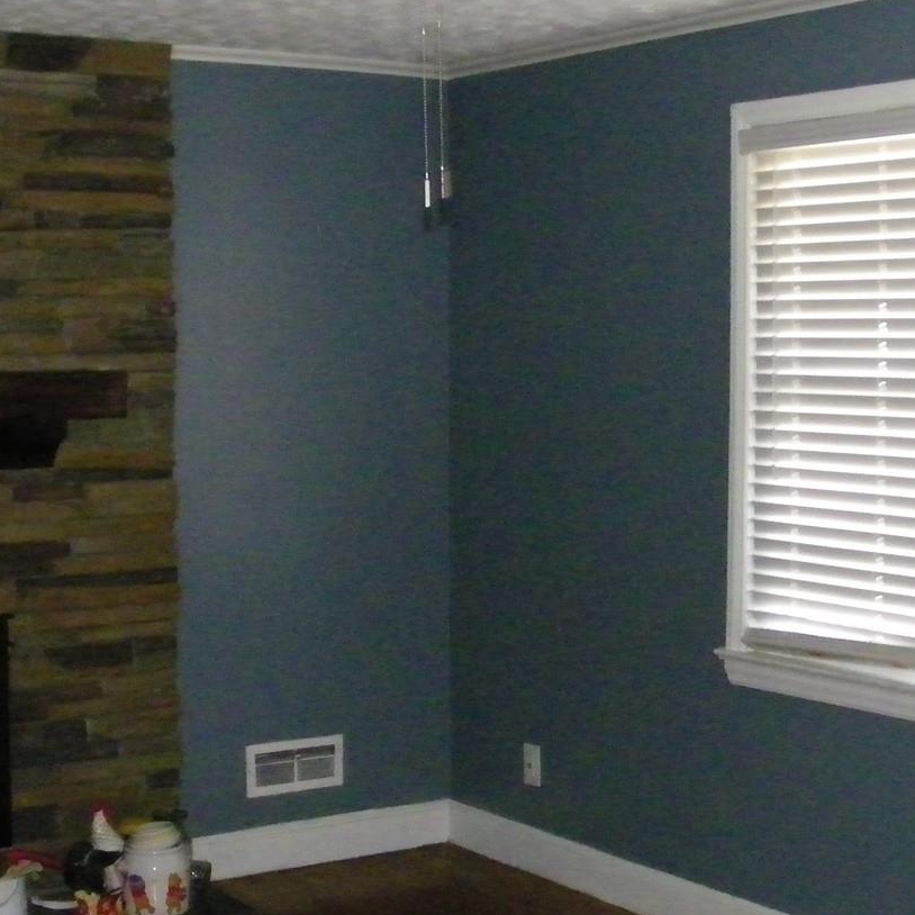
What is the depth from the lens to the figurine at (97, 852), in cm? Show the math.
Edge pixels: (95, 809), (95, 893)
Physical size across the line of sight ≈ 23.1 cm
Apparent size = 893 - 809 = 84 px
Focal length ≈ 1860 px
Depth = focal length * physical size / apparent size = 1860 * 23.1 / 84 = 511.5 cm
